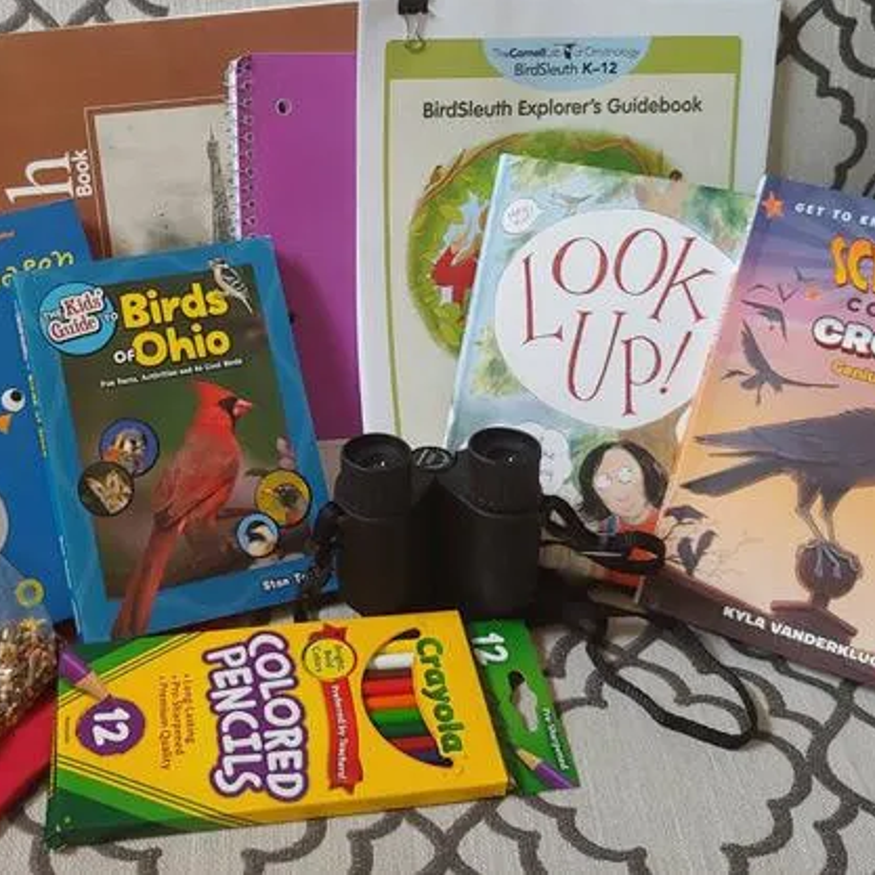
Estimate how far the crayola colored pencils box at [271, 727] lies from the purple spiral notebook at [305, 208] in the physical scene. approximately 27.8 centimetres
Longest visible extent of the crayola colored pencils box at [271, 727]? approximately 19.7 centimetres
From the brown spiral notebook at [118, 120], how far is the birdsleuth explorer's guidebook at [529, 110]? approximately 21.3 centimetres
